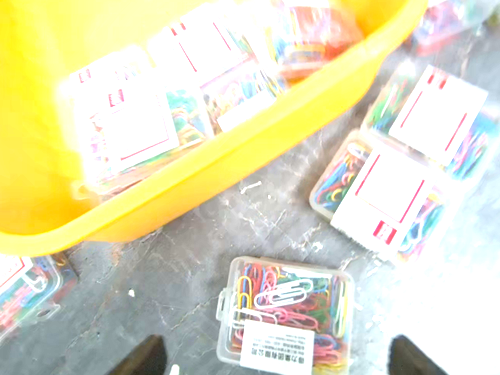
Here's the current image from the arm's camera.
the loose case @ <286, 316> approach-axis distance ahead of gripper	3.1 centimetres
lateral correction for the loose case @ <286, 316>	right by 0.4 centimetres
